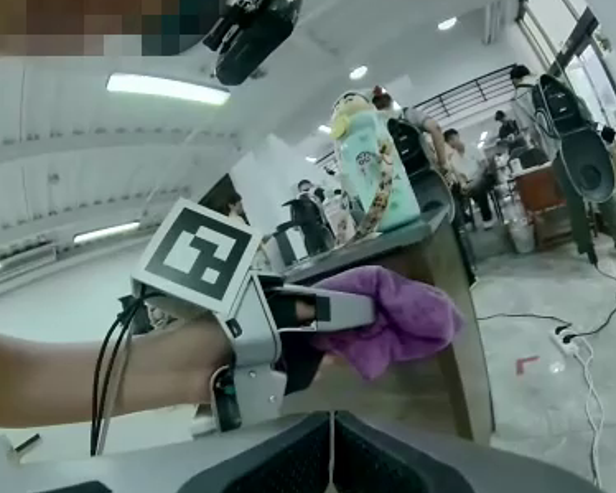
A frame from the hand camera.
- camera distance the surface at <149, 201> minus the cloth at <387, 323>: 3.68 m
- the surface at <109, 173> z-depth: 2.96 m
- front-most of the surface at <170, 152>, the surface at <506, 269>: the surface at <506, 269>
- estimated 3D distance, the surface at <109, 173> to the cloth at <387, 323>: 4.06 m
- closer: the surface at <371, 197> or the surface at <554, 185>: the surface at <371, 197>
- camera depth of the surface at <425, 203>: 1.66 m
- 3D distance between the surface at <425, 203> and the surface at <506, 269>: 1.00 m
